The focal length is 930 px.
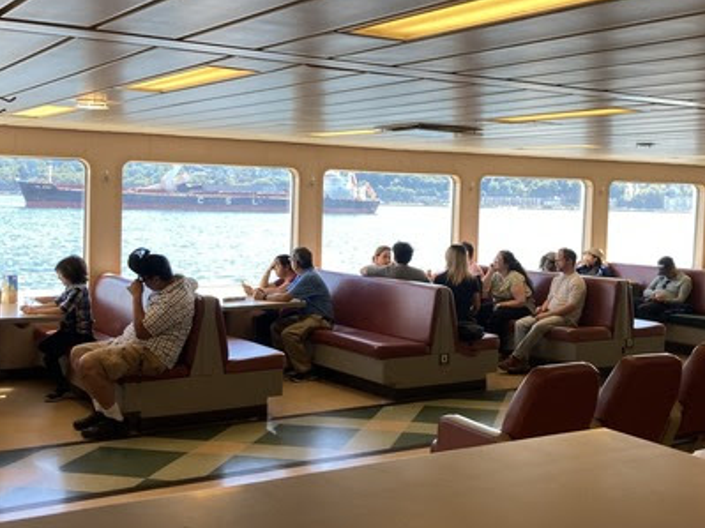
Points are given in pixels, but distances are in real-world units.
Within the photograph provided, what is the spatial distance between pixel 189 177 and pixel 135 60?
6.19 metres

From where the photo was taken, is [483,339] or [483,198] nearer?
[483,339]

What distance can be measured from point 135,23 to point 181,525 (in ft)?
10.3

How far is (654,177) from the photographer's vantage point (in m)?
14.5

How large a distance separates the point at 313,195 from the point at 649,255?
657 cm

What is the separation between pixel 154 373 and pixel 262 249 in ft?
16.6

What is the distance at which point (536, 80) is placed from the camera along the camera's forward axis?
5271 mm

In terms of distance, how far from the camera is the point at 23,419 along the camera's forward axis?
710 cm

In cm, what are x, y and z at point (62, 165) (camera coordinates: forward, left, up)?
(1007, 309, 106)

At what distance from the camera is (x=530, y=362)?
9547mm

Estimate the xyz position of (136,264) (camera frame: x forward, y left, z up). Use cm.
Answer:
(656, 150, 0)

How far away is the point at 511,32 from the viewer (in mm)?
3827

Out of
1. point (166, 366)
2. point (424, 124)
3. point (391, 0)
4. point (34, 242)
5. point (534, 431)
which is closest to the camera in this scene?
point (391, 0)

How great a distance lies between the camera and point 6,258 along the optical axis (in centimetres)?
1019

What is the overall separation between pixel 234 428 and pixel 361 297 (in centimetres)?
258

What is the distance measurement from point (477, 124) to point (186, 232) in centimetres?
430

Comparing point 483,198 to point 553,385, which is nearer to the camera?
point 553,385

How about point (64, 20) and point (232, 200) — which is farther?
point (232, 200)

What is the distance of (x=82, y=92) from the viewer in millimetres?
6477

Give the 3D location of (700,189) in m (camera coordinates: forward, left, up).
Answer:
(15.27, -5.79, 1.24)

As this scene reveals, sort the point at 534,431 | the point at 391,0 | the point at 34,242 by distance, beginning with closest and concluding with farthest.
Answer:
the point at 391,0 < the point at 534,431 < the point at 34,242

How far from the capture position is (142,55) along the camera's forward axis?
4751 mm
